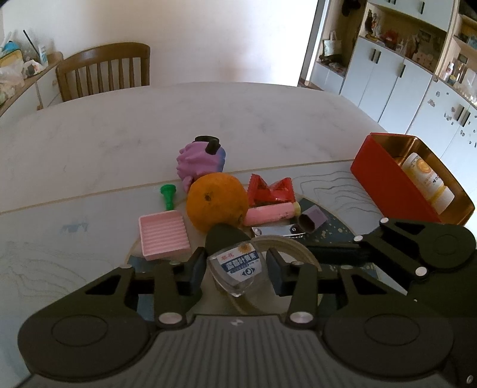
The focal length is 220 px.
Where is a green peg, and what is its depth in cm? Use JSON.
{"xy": [167, 190], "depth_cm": 21.4}
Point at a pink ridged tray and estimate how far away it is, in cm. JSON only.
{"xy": [163, 232], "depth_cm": 19.4}
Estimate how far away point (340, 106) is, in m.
0.462
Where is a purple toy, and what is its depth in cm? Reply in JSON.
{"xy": [202, 156], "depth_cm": 19.9}
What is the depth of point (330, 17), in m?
1.899
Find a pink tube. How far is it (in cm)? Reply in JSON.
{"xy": [257, 216], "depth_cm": 20.4}
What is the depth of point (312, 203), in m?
0.241
